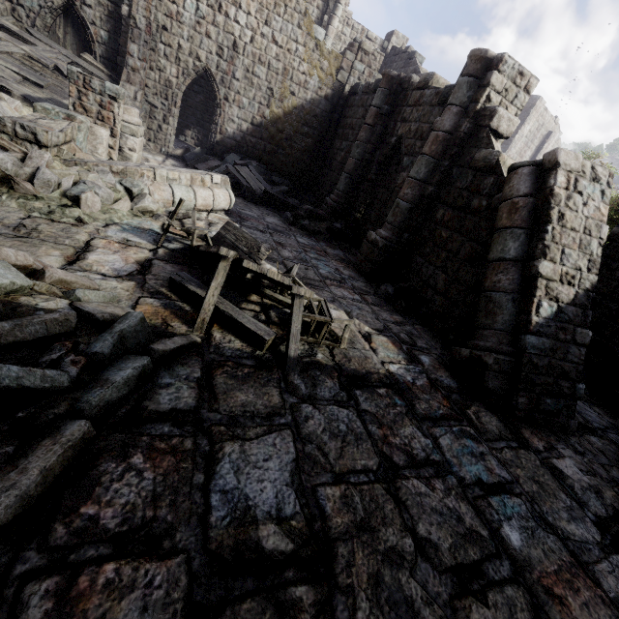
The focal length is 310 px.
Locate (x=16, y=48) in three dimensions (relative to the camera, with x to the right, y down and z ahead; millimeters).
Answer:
(-9867, -8790, 10438)

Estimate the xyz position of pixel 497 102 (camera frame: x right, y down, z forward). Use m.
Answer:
(4.53, -4.99, 7.45)

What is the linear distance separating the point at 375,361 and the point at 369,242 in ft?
17.1

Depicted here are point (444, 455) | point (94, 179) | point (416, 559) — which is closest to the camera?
point (416, 559)

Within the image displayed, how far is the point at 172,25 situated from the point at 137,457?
1689 cm

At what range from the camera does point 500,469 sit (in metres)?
3.97

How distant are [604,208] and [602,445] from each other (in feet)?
14.2

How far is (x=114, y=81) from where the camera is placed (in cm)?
1271

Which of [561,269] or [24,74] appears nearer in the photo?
[561,269]

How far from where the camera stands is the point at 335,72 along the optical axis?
14.9 m

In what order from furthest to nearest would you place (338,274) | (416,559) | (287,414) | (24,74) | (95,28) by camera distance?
(95,28) > (24,74) > (338,274) > (287,414) > (416,559)

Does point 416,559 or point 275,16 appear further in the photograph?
point 275,16

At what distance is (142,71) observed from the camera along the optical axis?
12594 millimetres

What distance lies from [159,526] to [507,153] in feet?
118

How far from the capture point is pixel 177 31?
1278 cm

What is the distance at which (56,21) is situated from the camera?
12023 mm

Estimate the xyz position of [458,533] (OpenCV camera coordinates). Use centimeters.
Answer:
(143, 214, 296)

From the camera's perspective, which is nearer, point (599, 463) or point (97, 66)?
point (599, 463)

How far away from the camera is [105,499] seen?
215cm

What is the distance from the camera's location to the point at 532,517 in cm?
346

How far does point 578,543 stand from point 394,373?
274cm

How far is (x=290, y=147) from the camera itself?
52.8 ft

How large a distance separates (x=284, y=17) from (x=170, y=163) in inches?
318
